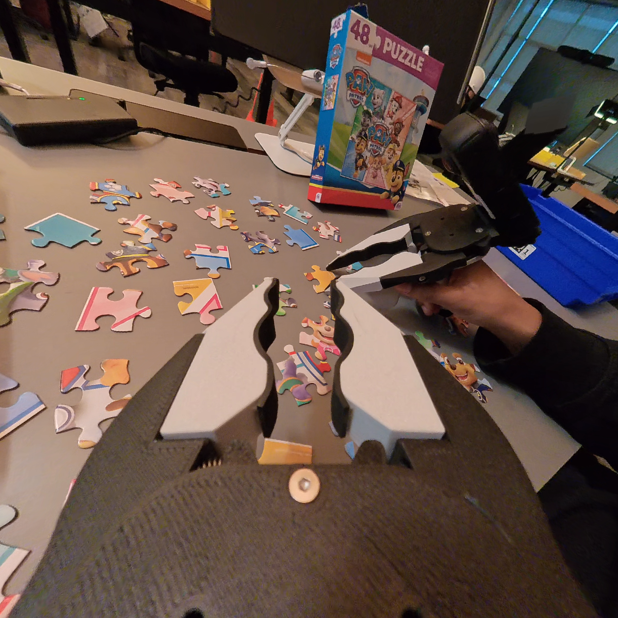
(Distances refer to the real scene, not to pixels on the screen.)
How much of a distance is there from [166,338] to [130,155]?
0.953 feet

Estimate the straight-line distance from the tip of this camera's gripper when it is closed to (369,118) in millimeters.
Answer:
350

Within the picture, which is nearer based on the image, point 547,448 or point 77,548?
point 77,548

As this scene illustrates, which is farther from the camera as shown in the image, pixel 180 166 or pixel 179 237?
pixel 180 166

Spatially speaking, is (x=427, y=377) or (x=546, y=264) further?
(x=546, y=264)

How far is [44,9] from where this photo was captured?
2371mm

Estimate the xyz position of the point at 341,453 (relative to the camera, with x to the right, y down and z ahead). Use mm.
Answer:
(23, 102, 183)

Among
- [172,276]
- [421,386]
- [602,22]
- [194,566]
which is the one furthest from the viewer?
[602,22]

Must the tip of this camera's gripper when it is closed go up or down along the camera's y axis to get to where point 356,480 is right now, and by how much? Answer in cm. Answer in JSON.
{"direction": "down", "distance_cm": 4.8}

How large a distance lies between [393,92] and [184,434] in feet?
1.585

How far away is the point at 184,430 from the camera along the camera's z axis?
6.3 centimetres

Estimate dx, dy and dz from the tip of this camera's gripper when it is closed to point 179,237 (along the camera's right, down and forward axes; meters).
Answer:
(-0.135, -0.060, 0.118)

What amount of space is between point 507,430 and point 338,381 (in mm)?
264

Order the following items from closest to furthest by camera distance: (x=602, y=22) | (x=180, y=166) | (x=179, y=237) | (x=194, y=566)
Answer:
(x=194, y=566), (x=179, y=237), (x=180, y=166), (x=602, y=22)

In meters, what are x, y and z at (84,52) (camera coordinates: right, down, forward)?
(-2.116, -2.416, 2.443)

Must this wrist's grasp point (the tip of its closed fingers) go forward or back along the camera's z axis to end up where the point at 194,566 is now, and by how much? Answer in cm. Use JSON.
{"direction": "back", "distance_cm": 11.2}

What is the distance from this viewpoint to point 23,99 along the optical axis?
0.956ft

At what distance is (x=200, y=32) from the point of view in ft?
4.167

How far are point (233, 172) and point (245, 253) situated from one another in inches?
7.68

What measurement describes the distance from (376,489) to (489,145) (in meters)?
0.224

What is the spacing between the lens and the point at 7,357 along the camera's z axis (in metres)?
0.156

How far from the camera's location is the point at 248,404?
6.9 cm

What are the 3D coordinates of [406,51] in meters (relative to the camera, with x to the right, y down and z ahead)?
(0.132, -0.349, 0.352)

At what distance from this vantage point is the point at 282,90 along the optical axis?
4.119m

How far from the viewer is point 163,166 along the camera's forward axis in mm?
346

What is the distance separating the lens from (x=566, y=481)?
242 mm

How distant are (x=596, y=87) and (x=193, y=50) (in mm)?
5885
